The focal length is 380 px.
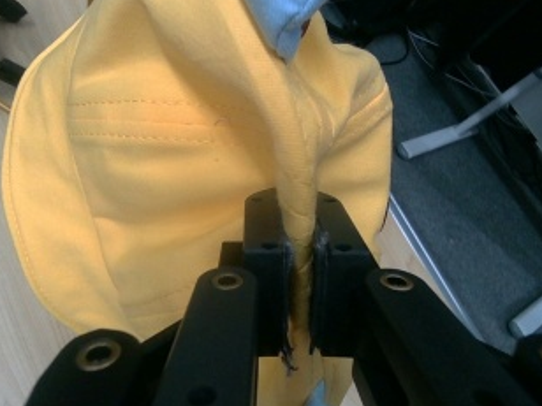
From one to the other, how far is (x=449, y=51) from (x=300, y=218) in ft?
5.906

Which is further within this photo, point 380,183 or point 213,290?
point 380,183

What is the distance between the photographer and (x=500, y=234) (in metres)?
1.564

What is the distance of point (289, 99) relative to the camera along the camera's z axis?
0.271 ft

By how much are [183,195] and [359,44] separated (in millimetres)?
1768

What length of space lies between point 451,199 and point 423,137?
0.270 m

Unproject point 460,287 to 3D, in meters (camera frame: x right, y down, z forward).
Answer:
(0.664, 0.298, 1.376)

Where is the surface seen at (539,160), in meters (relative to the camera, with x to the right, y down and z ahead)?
(1.282, -0.202, 1.890)

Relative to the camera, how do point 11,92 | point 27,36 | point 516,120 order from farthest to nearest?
point 516,120 > point 27,36 > point 11,92

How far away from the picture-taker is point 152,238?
14.4 cm

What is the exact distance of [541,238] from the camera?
65.20 inches

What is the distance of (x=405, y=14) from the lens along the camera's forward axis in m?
1.735

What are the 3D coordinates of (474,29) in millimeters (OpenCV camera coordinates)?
(752, -647, 1455)

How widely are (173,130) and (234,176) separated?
0.024 meters

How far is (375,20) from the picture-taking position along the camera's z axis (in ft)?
5.344

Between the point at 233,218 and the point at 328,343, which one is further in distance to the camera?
the point at 233,218

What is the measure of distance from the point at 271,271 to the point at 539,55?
6.622 feet

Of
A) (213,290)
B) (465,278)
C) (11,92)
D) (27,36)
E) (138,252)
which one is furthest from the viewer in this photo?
(465,278)

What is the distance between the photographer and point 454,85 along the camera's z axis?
187.1cm

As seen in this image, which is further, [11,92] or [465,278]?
[465,278]

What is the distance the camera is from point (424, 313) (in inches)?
2.53

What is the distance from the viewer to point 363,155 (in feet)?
0.481

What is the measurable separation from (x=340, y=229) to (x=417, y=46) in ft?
6.760
